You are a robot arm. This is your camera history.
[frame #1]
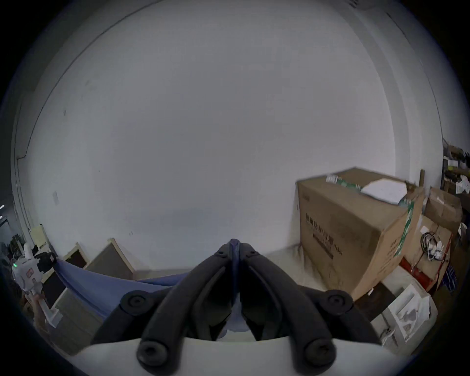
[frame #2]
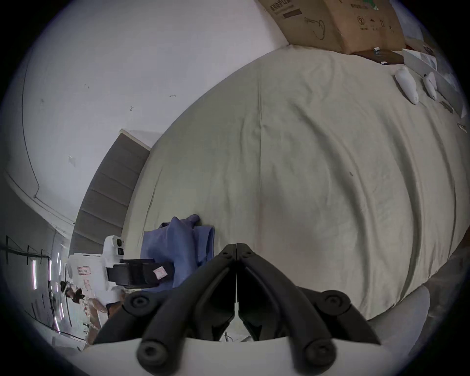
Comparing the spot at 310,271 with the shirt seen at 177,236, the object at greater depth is the shirt seen at 177,236.
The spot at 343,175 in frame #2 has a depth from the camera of 5.8 inches.
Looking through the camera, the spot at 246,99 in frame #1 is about 25.7 inches away.
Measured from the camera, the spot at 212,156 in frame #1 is 29.0 inches away.
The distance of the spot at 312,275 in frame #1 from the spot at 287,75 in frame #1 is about 46.5 inches.
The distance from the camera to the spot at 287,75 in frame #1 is 23.7 inches.
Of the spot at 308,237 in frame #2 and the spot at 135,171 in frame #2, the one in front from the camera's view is the spot at 308,237 in frame #2.
